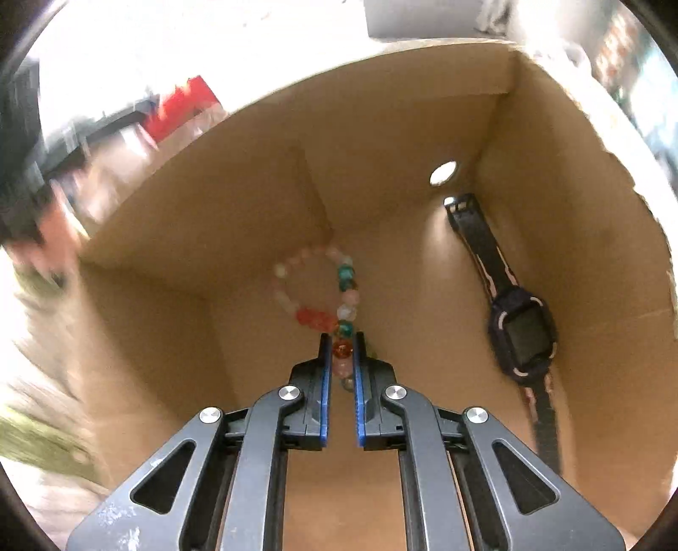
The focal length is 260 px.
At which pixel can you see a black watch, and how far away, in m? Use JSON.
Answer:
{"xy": [521, 331], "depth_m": 0.135}

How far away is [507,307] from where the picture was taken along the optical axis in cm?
13.9

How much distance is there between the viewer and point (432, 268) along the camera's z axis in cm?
16.0

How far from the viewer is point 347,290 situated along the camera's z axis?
16.4 cm

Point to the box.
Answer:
[382,127]

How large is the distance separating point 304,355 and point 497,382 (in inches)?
5.04

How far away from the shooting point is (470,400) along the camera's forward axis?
0.140 meters

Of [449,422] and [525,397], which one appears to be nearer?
[449,422]

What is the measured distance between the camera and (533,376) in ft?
0.414

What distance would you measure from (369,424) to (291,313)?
109 mm

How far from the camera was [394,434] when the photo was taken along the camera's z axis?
2.54 inches

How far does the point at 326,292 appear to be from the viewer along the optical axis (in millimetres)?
167

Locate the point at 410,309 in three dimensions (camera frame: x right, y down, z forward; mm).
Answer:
(40, 19, 157)

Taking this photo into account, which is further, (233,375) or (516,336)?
(233,375)

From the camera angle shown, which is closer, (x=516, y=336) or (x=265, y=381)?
(x=516, y=336)

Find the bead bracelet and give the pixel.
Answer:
(318, 293)

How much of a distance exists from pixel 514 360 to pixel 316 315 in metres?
0.130

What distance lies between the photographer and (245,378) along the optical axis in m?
0.163

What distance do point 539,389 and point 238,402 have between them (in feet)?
0.682

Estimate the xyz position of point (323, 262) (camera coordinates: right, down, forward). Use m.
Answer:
(-0.015, -0.011, 0.172)
